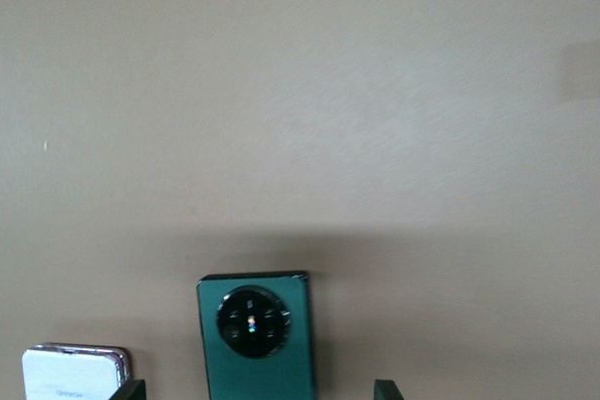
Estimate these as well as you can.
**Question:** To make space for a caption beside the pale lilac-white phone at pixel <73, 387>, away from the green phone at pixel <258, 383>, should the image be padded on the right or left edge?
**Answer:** Left

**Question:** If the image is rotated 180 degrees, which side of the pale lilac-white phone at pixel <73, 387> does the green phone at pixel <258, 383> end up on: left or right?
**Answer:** Left

